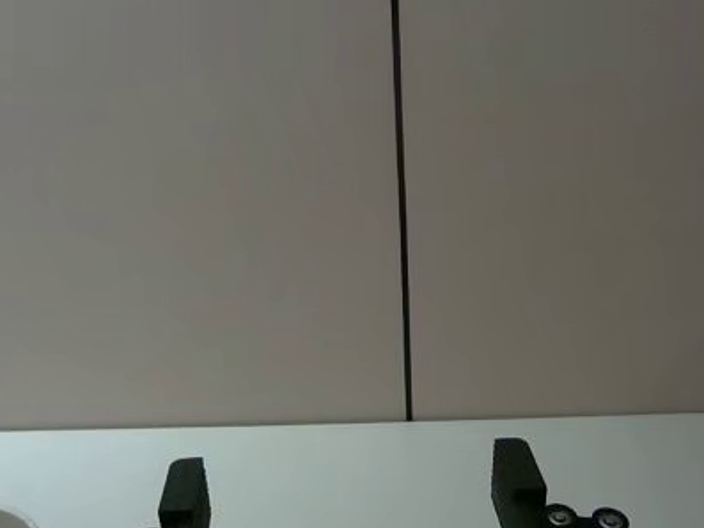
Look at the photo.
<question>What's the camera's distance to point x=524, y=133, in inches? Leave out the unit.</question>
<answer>16.3</answer>
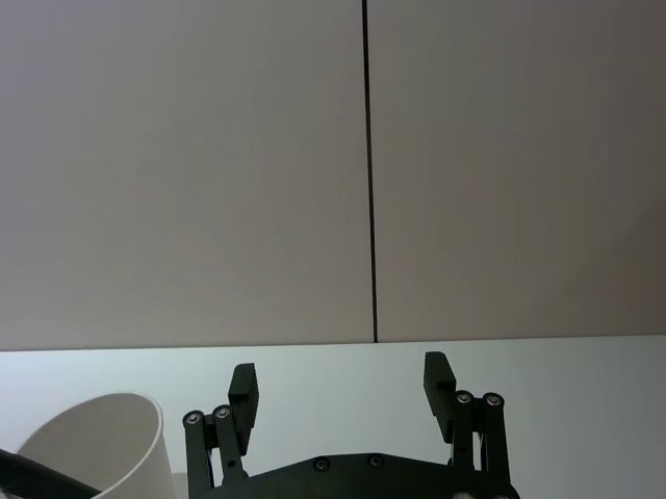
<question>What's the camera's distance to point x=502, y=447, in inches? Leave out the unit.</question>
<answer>5.5</answer>
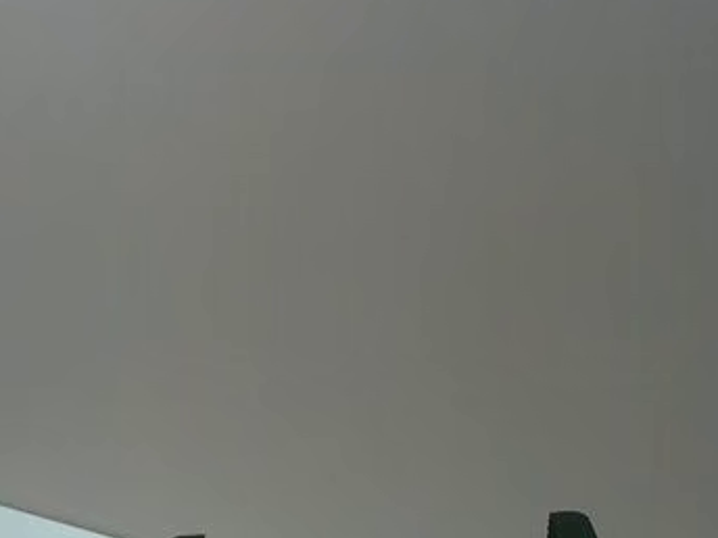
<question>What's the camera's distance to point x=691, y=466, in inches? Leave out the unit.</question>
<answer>15.6</answer>
